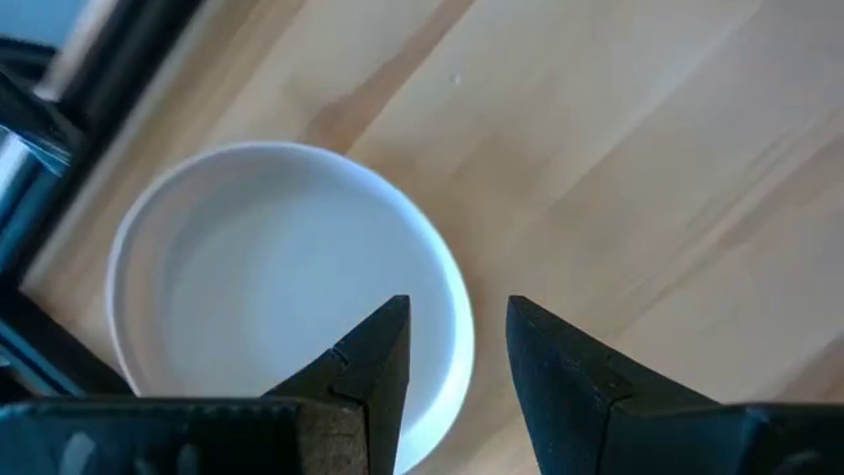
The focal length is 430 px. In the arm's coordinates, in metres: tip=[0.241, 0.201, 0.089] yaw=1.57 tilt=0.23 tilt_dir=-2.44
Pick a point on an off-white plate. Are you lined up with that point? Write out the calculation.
Off-white plate: pixel (264, 304)
Spot straight below the gripper: (477, 244)
Error right in the image ≈ -0.113 m
Error up in the image ≈ -0.035 m
Image right, in the arm's axes = (cos(yaw), sin(yaw)) = (cos(1.57), sin(1.57)) = (0.001, 1.000)
Image up, in the arm's axes = (-sin(yaw), cos(yaw)) = (-1.000, 0.001)
Move = error right × image right + error up × image up = -0.113 × (0.001, 1.000) + (-0.035) × (-1.000, 0.001) = (0.035, -0.113) m
New position = tip + move = (0.241, 0.201) + (0.035, -0.113) = (0.276, 0.088) m
Length of the move = √(0.035² + (-0.113)²) = 0.118 m
Lined up (within 0.02 m)? 0.118 ≥ 0.02, so no
